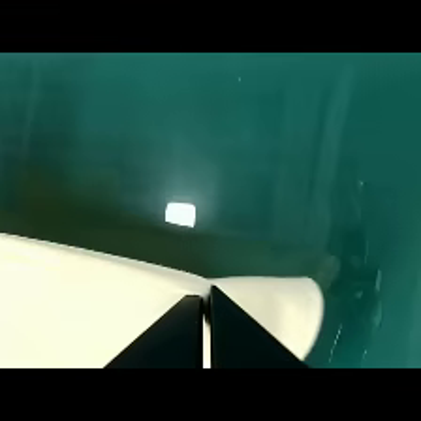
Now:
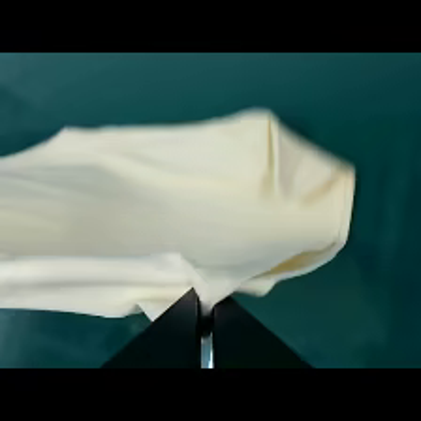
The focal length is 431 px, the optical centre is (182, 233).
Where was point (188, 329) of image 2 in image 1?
on the gripper
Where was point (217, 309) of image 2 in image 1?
on the gripper
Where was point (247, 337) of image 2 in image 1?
on the gripper
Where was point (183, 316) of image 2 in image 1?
on the gripper
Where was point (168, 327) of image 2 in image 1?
on the gripper
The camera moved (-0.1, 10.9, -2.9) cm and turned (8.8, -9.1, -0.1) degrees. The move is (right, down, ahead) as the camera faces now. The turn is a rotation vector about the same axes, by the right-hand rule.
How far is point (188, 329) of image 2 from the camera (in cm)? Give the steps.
Same point in image 1: it moves with the camera, so can't triangulate
Estimated depth ≈ 12.7 cm
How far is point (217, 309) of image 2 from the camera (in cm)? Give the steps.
Same point in image 1: it moves with the camera, so can't triangulate
Estimated depth ≈ 14.2 cm
